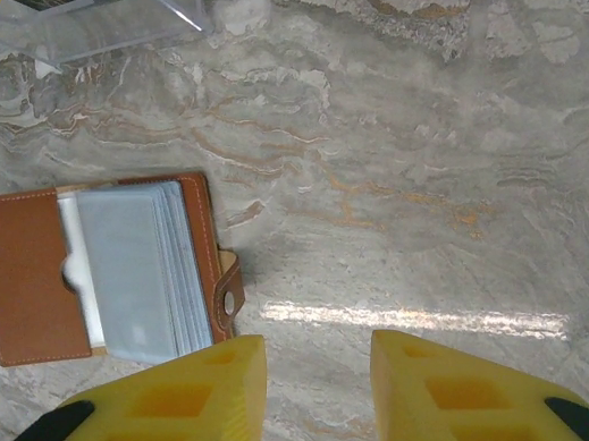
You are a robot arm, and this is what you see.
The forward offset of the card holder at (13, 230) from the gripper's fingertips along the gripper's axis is 15.0 cm.
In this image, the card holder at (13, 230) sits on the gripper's left.
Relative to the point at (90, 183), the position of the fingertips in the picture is lower.
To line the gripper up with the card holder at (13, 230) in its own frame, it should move 17.4 cm left and 6.0 cm down.
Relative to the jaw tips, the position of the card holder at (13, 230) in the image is higher.
